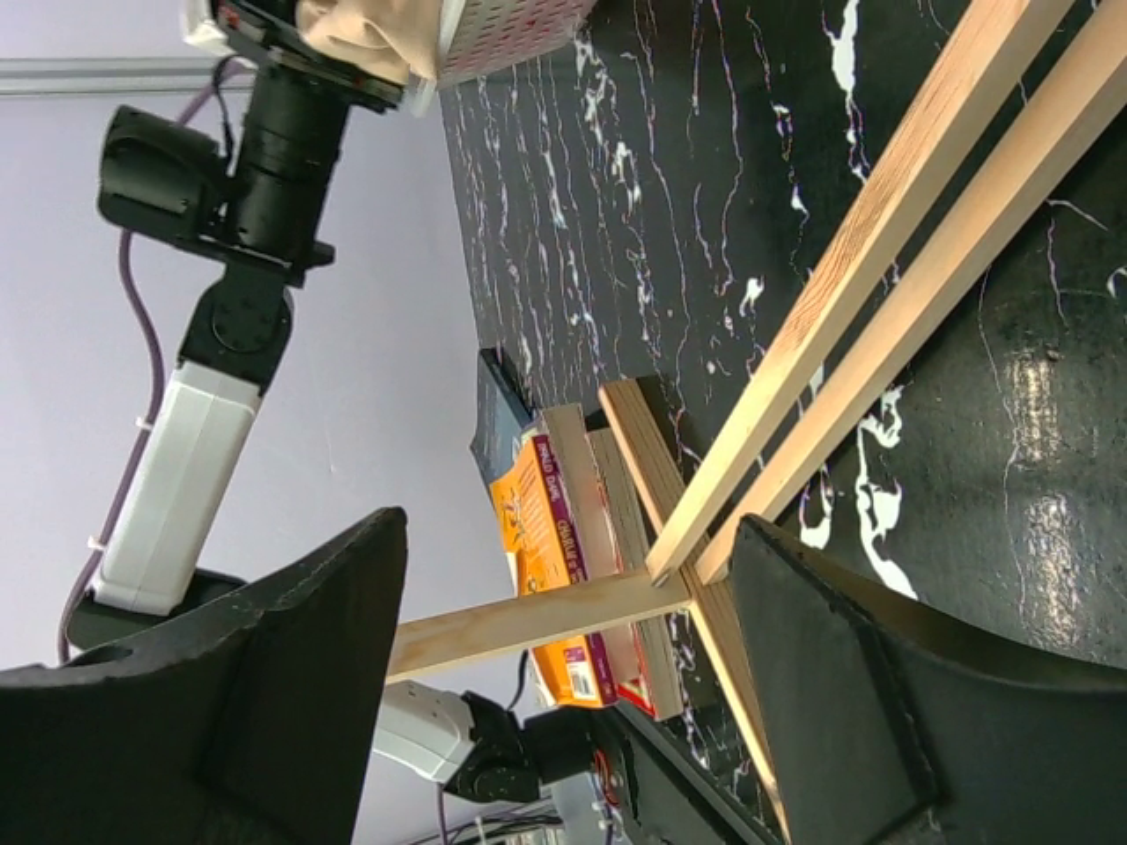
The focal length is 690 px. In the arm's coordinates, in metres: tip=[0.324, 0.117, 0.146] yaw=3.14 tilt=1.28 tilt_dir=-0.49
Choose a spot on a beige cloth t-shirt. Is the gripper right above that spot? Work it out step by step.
Beige cloth t-shirt: at (384, 36)
Where the gripper would land: (1026, 435)
Offset right in the image ≈ -0.290 m
Offset up in the image ≈ 0.127 m
Image right, in the arm's axes = (cos(yaw), sin(yaw)) = (cos(3.14), sin(3.14)) = (-1.000, 0.002)
Image up, in the arm's axes = (-sin(yaw), cos(yaw)) = (-0.002, -1.000)
Move = offset right × image right + offset up × image up = -0.290 × (-1.000, 0.002) + 0.127 × (-0.002, -1.000) = (0.290, -0.128) m
Goal = tip + move = (0.324, 0.117) + (0.290, -0.128) = (0.614, -0.011) m
Distance to move = √(0.290² + (-0.128)²) = 0.317 m
Lined up (within 0.02 m)? 0.317 ≥ 0.02, so no
